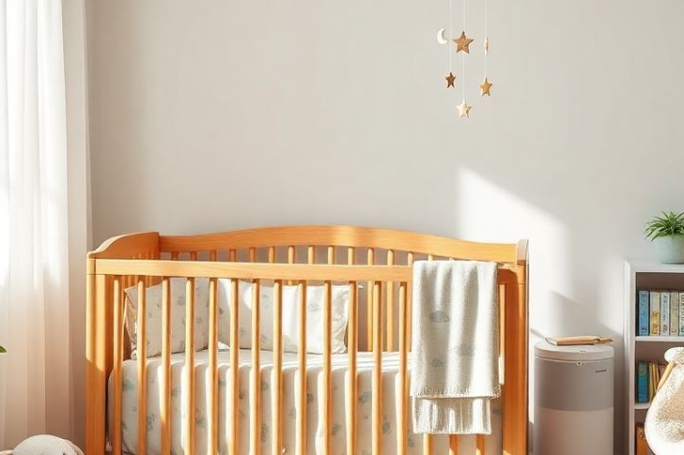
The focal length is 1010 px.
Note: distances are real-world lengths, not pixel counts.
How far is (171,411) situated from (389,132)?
4.36ft

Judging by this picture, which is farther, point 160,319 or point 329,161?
point 329,161

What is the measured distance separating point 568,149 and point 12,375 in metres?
2.02

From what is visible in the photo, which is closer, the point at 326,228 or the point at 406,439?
the point at 406,439

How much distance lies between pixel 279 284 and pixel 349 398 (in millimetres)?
378

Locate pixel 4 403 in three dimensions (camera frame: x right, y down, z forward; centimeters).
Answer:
(-103, 54, 310)

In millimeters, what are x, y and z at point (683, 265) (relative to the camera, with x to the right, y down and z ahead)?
(1151, 126, 3372)

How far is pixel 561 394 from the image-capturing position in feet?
10.5

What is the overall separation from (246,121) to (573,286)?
134 cm

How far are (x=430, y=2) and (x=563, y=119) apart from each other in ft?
2.08

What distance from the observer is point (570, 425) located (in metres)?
3.19

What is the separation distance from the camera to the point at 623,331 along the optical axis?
11.7ft

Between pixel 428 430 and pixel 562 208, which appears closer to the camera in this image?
pixel 428 430

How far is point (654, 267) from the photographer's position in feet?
11.0

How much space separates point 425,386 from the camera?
2.70m

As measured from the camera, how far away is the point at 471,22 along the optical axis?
3.63m

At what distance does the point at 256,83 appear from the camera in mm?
3773

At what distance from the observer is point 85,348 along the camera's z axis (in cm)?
333

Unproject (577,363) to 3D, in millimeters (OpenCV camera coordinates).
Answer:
(749, 433, 3181)

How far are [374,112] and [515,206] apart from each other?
2.02ft

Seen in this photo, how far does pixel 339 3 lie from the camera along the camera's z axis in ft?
12.2
